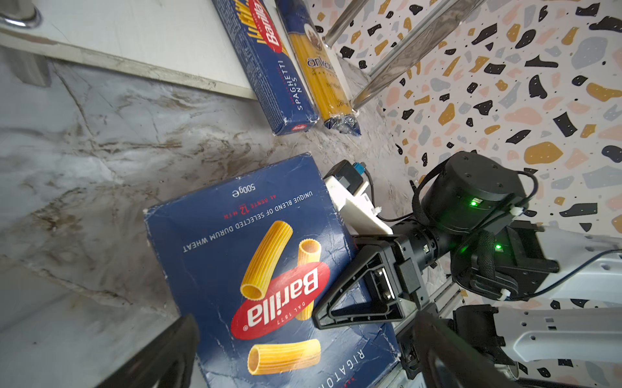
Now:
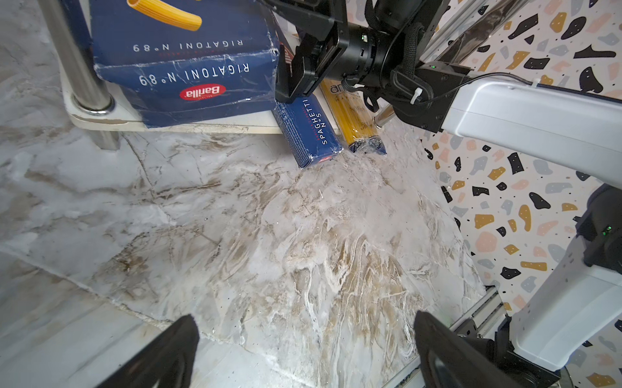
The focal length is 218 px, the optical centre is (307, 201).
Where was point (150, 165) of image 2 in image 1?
[92, 112]
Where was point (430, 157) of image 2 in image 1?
[399, 152]
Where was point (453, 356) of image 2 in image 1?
on the gripper
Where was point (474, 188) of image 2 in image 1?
hidden
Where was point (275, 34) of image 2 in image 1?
moved
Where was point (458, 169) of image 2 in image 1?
[424, 164]
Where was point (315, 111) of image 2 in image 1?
[291, 75]
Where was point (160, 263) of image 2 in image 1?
[99, 225]
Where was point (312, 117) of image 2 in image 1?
[287, 80]
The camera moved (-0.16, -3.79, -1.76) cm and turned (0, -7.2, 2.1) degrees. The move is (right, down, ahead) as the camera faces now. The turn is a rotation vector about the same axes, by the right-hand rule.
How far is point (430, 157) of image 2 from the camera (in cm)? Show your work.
In image 1: (399, 152)
Lens distortion: small
With the camera's turn undone = (399, 152) rotated by (0, 7.2, -2.1) degrees = (431, 145)
Disparity in y = 145 − 157 = -12 px
Pixels from centre = 145 − 201 = -56 px
Depth = (focal length × move down − pixels from centre × move ahead) ÷ disparity = (218 × (-3.79) − (-56) × (-1.76)) ÷ (-12) = (-826.22 − 98.56) ÷ (-12) = -924.78 ÷ (-12) = 77.1 cm
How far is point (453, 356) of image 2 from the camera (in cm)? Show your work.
In image 1: it moves with the camera, so can't triangulate
Depth ≈ 7.1 cm
